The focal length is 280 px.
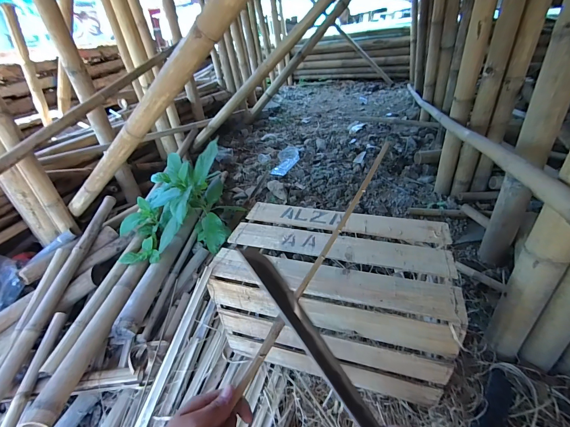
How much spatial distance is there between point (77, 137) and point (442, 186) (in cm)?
199.0

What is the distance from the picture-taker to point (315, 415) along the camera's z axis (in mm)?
756

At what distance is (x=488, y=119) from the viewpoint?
127.6 centimetres

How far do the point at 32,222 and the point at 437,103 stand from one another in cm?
254.8

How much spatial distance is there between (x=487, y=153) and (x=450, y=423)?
27.31 inches

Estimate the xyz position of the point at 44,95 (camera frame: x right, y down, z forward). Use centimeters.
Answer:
(-169.5, -83.1, 196.6)

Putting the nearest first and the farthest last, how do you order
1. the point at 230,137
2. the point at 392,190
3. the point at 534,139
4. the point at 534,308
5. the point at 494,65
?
the point at 534,308, the point at 534,139, the point at 494,65, the point at 392,190, the point at 230,137

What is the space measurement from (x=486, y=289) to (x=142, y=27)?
2.08m

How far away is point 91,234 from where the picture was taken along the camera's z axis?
3.873 feet

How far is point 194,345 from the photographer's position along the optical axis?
0.92 metres

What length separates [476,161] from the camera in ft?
4.47

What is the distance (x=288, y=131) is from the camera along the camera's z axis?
8.202ft

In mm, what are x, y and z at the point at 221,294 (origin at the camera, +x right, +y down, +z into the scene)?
(-165, 211, 730)

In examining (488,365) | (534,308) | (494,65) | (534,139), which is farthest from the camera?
(494,65)

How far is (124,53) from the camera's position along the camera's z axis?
1.61 m

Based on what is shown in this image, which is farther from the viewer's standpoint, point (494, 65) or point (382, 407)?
point (494, 65)

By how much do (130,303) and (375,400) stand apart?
81.2 cm

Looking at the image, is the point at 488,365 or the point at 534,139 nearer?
the point at 488,365

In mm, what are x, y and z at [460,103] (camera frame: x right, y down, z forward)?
(815, -510, 1295)

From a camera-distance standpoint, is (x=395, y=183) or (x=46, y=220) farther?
(x=395, y=183)

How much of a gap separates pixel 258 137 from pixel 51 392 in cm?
200.3

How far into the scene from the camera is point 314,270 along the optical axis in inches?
16.79

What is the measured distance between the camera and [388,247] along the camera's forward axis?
2.353 feet
